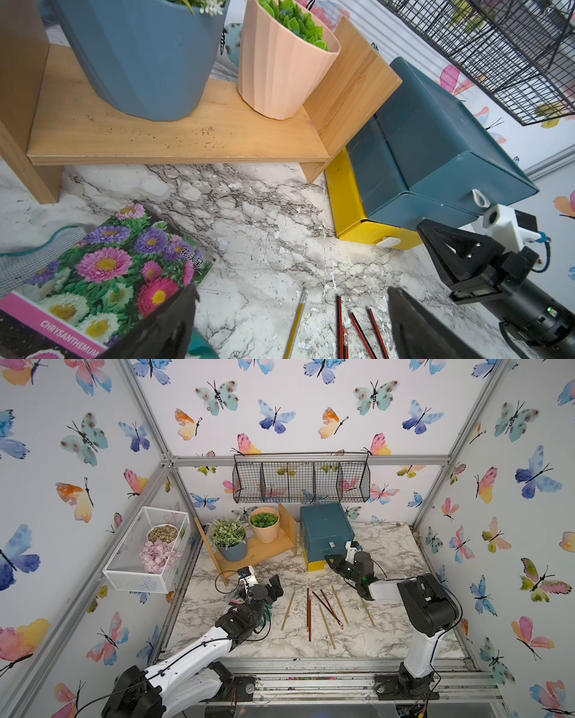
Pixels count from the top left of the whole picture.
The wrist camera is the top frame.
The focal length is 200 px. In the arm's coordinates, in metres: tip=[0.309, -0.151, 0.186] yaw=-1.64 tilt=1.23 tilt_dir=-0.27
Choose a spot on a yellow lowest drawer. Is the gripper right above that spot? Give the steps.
Yellow lowest drawer: at (351, 202)
Where the gripper would land: (210, 337)
Error right in the picture ≈ 0.168 m
Error up in the picture ≈ 0.171 m
Picture right, in the arm's axes = (cos(yaw), sin(yaw)) = (cos(-1.64), sin(-1.64)) = (-0.069, -0.998)
Picture up, in the arm's axes = (-sin(yaw), cos(yaw)) = (0.998, -0.069)
Move = error right × picture right + error up × picture up = 0.168 × (-0.069, -0.998) + 0.171 × (0.998, -0.069) = (0.159, -0.179) m
Goal = tip + move = (0.309, -0.151) + (0.159, -0.179) = (0.468, -0.330) m
Distance to move = √(0.159² + (-0.179)²) = 0.239 m
Lined up (within 0.02 m)? 0.239 ≥ 0.02, so no
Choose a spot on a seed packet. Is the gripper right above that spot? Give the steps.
Seed packet: at (102, 273)
Where the gripper would land: (210, 337)
Error right in the picture ≈ -0.110 m
Error up in the picture ≈ 0.038 m
Picture right, in the arm's axes = (cos(yaw), sin(yaw)) = (cos(-1.64), sin(-1.64)) = (-0.069, -0.998)
Picture up, in the arm's axes = (-sin(yaw), cos(yaw)) = (0.998, -0.069)
Move = error right × picture right + error up × picture up = -0.110 × (-0.069, -0.998) + 0.038 × (0.998, -0.069) = (0.046, 0.107) m
Goal = tip + move = (0.309, -0.151) + (0.046, 0.107) = (0.355, -0.044) m
Distance to move = √(0.046² + 0.107²) = 0.116 m
Lined up (within 0.02 m)? 0.116 ≥ 0.02, so no
